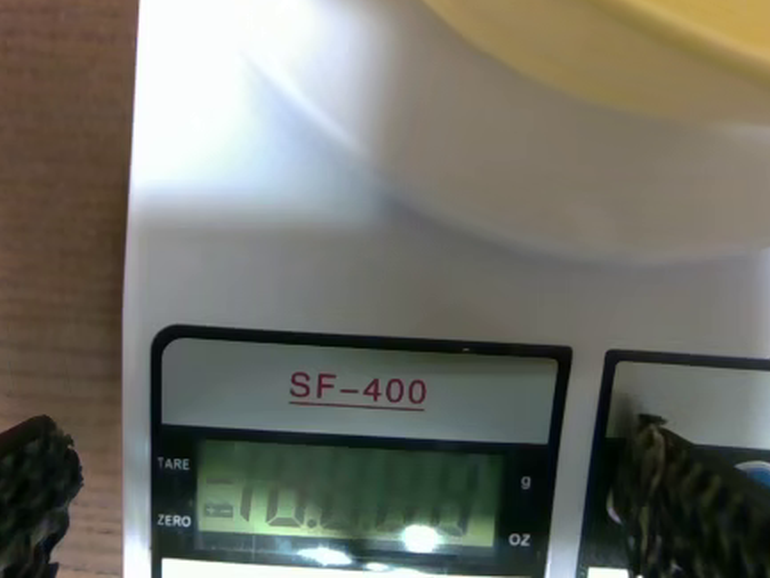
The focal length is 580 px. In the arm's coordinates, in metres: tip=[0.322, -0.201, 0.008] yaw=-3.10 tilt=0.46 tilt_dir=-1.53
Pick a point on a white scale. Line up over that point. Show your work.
White scale: pixel (322, 294)
Spot straight below the gripper: (347, 461)
Offset right in the image ≈ -0.005 m
Offset up in the image ≈ 0.027 m
Image right, in the arm's axes = (cos(yaw), sin(yaw)) = (cos(-3.10), sin(-3.10)) = (-0.999, -0.042)
Image up, in the arm's axes = (-sin(yaw), cos(yaw)) = (0.042, -0.999)
Move = offset right · image right + offset up · image up = -0.005 · (-0.999, -0.042) + 0.027 · (0.042, -0.999) = (0.006, -0.027) m
Target = tip + move = (0.322, -0.201) + (0.006, -0.027) = (0.328, -0.228) m
Distance to move = √(0.006² + (-0.027)²) = 0.028 m
Already lined up (within 0.02 m)? 0.028 ≥ 0.02, so no
